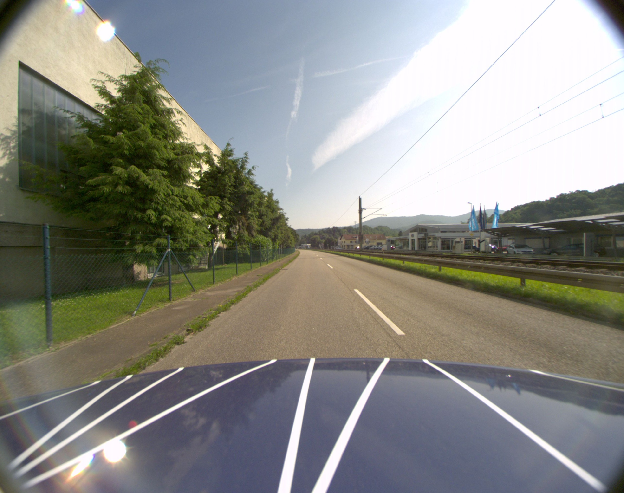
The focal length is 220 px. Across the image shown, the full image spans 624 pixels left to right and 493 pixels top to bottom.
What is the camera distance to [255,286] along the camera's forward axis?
910 cm

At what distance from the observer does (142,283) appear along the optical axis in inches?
431

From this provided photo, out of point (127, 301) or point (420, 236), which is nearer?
point (127, 301)

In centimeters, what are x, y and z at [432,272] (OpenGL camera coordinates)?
(582, -113, -1069)

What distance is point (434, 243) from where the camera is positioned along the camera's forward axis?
5081 cm

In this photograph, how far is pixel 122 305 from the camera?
6.15 m

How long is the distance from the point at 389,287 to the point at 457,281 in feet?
8.24

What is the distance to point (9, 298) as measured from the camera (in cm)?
644

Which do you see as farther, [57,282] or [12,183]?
[57,282]

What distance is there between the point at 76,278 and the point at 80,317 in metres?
4.56

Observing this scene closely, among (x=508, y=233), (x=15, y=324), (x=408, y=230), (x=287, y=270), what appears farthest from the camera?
(x=408, y=230)

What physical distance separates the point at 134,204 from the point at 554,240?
135 feet

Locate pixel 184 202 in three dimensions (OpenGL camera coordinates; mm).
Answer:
(-5656, 2042, -9621)

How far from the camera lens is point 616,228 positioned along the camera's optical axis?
792 inches

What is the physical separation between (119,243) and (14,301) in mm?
3052

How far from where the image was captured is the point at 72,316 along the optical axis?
5.29 meters

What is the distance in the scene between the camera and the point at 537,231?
2617cm

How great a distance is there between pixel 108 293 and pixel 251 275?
6112 mm

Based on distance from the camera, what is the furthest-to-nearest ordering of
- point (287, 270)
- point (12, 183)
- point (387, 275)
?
point (287, 270) > point (387, 275) > point (12, 183)

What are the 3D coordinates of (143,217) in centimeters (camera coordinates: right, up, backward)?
(-552, 102, -710)

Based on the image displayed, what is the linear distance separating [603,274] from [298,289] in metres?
11.0

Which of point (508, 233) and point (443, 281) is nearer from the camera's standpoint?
point (443, 281)

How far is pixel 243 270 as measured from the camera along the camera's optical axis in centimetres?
1403
